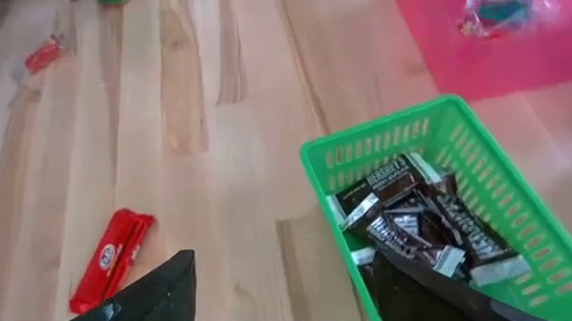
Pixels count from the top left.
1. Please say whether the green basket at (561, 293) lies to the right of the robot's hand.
Yes.
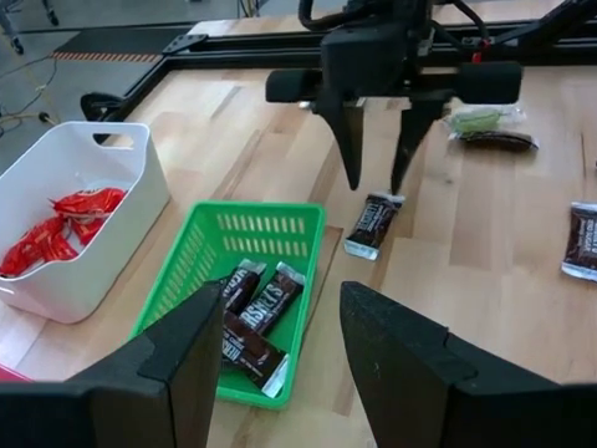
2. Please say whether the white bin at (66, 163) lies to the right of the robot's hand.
No.
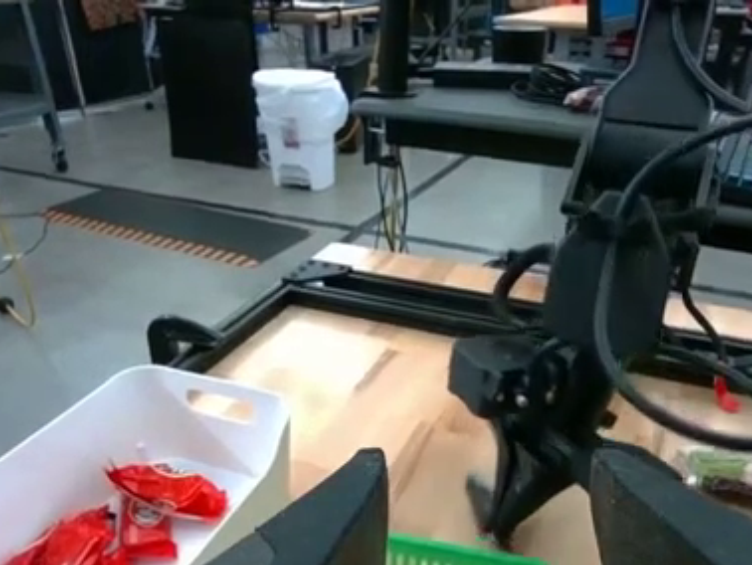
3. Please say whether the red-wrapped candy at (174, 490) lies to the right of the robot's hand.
No.
